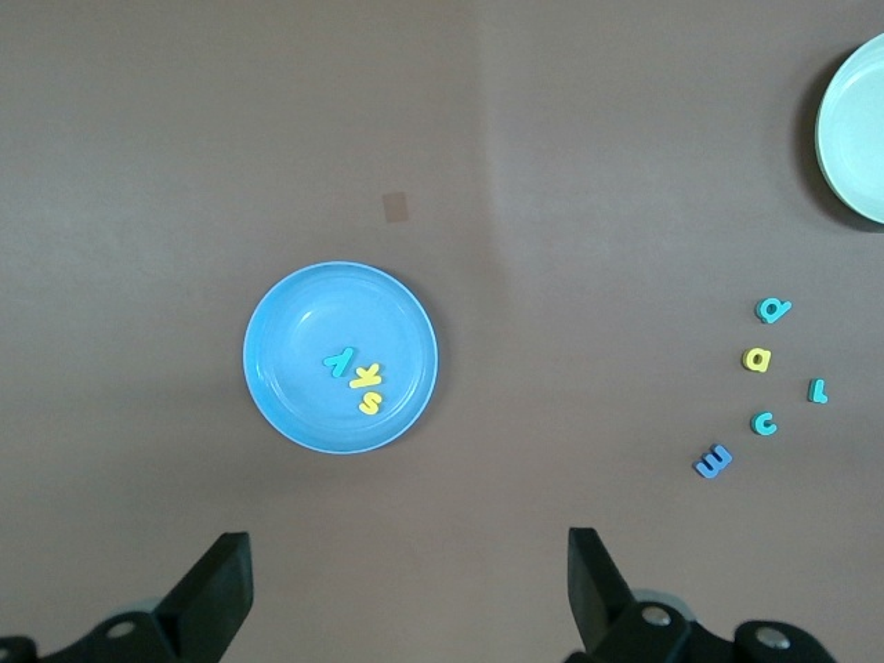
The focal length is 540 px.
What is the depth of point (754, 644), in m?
0.094
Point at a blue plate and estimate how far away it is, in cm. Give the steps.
Pixel: (339, 348)
Edge pixels: (243, 358), (437, 358)
Span in pixels = 437 − 243 = 194 px
Actual span ≈ 19.7 cm
Distance = focal length × actual span ÷ span in pixels = 540 × 19.7 ÷ 194 = 54.8 cm
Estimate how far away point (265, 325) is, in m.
0.546
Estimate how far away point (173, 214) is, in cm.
55.2
